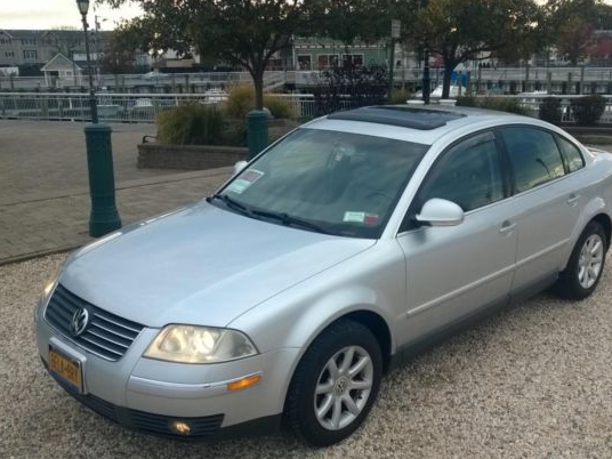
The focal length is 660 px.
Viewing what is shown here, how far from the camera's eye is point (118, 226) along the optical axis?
728cm

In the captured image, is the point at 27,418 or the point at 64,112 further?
the point at 64,112

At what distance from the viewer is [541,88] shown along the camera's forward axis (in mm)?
41886

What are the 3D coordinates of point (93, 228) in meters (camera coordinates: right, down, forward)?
(-2.29, -0.01, 7.26)

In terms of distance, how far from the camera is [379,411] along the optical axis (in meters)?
3.66

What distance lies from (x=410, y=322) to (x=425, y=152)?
102 centimetres

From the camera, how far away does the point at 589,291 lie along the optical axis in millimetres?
5315

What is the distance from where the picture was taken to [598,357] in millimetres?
4300

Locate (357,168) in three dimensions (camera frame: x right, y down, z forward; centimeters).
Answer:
(32, -37, 401)

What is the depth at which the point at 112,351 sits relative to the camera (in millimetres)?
2985

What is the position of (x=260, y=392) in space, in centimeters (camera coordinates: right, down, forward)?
(-20, 72, 294)

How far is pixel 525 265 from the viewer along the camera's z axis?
14.6 ft

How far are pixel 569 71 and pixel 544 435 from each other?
38.7m

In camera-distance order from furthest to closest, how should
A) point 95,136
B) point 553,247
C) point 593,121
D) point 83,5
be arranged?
point 83,5, point 593,121, point 95,136, point 553,247

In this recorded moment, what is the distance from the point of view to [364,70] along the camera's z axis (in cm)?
1684

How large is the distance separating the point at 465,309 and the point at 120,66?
7689 centimetres

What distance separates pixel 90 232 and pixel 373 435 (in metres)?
4.84

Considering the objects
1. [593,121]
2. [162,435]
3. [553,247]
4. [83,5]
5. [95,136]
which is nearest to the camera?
[162,435]

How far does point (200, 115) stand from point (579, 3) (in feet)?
29.3

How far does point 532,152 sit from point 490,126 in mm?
506

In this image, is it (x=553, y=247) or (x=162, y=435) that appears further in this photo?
(x=553, y=247)

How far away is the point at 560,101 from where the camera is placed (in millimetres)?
15681

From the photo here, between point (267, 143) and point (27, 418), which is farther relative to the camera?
point (267, 143)
